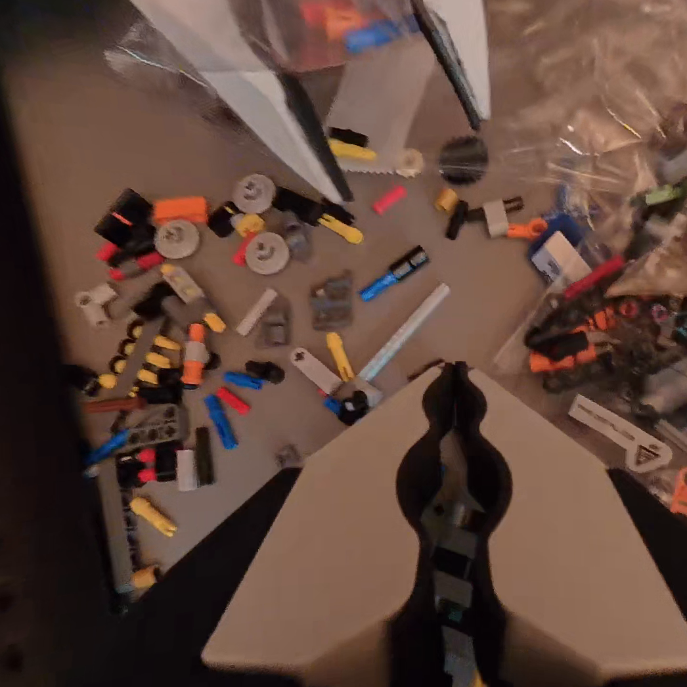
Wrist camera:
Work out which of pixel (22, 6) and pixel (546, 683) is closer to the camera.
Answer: pixel (546, 683)
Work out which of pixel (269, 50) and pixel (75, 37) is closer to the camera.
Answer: pixel (269, 50)
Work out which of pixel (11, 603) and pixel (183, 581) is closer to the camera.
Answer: pixel (183, 581)
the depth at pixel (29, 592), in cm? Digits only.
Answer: 21.2
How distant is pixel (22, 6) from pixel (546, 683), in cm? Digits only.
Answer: 39.4
